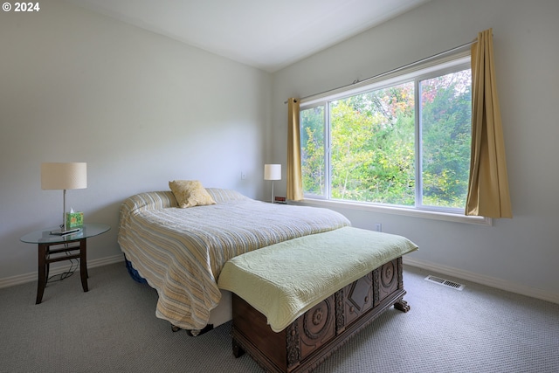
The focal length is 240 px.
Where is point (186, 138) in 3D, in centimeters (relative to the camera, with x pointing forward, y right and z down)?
(347, -132, -68)

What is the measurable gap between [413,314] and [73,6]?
440 centimetres

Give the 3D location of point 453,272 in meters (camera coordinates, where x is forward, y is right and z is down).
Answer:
(2.46, 1.75, 0.87)

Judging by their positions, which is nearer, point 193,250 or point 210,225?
point 193,250

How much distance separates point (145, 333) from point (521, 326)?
254 cm

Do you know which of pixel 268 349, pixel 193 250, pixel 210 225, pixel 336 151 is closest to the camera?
pixel 268 349

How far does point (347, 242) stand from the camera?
1.81 m

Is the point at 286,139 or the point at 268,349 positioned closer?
the point at 268,349

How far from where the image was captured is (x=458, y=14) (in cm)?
237

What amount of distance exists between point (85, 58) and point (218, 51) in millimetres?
1681

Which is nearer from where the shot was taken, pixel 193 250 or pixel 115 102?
pixel 193 250

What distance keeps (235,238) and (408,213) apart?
209 centimetres

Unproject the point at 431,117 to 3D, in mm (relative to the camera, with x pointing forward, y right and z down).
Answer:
(2682, 1660, -756)

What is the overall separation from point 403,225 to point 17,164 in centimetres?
408

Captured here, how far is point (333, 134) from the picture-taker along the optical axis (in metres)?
3.74

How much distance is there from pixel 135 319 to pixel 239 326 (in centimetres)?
90

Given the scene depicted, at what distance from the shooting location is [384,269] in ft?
5.80

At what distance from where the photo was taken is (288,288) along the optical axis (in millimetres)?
1166

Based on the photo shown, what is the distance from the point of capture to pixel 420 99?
2760mm

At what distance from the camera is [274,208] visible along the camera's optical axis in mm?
2709

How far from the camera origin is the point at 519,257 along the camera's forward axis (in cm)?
212

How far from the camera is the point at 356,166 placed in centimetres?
342

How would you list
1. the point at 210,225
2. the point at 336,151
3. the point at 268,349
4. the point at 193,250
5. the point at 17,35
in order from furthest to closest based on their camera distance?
the point at 336,151, the point at 17,35, the point at 210,225, the point at 193,250, the point at 268,349
